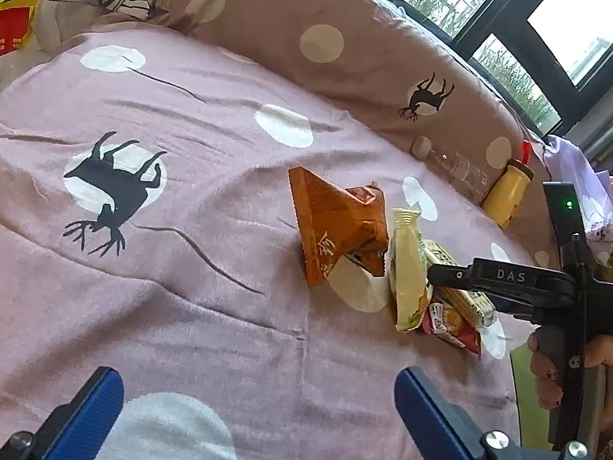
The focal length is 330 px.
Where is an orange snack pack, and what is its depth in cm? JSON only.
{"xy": [340, 222], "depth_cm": 21.4}
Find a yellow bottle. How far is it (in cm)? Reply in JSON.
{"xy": [502, 200], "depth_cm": 50.6}
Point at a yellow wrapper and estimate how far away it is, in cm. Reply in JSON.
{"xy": [412, 292], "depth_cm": 23.2}
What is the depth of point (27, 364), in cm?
12.0
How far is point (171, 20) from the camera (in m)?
0.377
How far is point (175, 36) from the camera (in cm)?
35.5
